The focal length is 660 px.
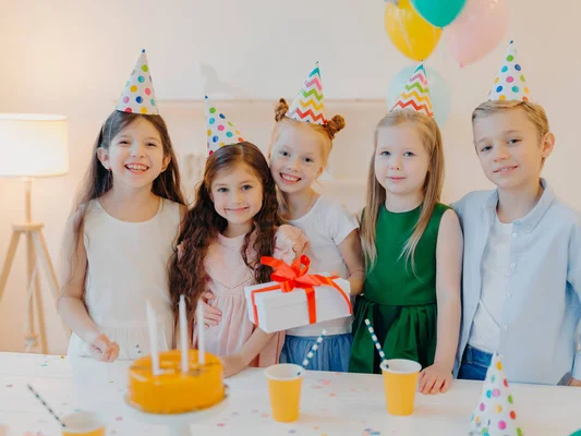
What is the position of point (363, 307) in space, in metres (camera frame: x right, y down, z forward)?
(0.21, 0.25, 1.85)

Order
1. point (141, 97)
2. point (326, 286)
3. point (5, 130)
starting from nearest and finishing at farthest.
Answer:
point (326, 286)
point (141, 97)
point (5, 130)

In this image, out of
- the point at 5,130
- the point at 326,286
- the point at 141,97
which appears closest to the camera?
the point at 326,286

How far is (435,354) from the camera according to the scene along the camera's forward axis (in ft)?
5.58

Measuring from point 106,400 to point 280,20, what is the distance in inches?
103

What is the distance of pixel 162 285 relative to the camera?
182 centimetres

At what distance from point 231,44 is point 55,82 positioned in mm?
1019

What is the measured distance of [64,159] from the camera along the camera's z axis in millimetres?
3329

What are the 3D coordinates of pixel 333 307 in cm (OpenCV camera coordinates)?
(10, 21, 152)

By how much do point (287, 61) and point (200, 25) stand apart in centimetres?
52

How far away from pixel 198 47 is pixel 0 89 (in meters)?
1.16

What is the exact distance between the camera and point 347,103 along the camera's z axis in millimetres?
3408

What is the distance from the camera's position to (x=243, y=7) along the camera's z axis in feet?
11.7

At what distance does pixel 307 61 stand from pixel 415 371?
2.51 meters

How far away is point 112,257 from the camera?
71.6 inches

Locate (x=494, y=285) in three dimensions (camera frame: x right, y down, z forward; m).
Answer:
(0.53, 0.17, 1.71)

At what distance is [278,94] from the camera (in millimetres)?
3574

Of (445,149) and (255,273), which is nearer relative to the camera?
(255,273)

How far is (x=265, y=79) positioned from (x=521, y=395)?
2514mm

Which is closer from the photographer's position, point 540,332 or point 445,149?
point 540,332

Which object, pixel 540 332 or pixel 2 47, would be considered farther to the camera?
pixel 2 47

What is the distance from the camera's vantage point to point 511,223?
170 cm

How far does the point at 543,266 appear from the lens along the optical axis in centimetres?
163
